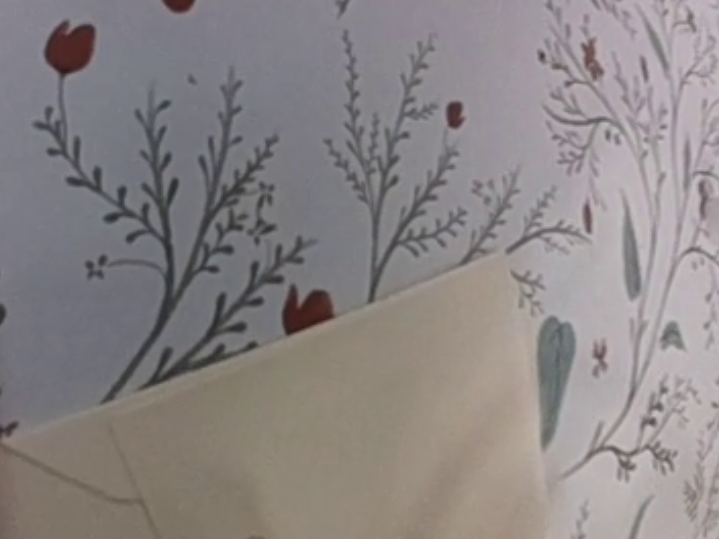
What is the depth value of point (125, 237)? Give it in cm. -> about 8.8 centimetres
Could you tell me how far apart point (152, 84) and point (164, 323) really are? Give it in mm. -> about 34 millimetres
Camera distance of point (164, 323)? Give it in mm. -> about 92 millimetres
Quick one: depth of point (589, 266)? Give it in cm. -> about 18.1 centimetres
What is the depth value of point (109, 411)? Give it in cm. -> about 8.5 centimetres
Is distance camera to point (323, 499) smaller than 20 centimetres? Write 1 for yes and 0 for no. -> 1
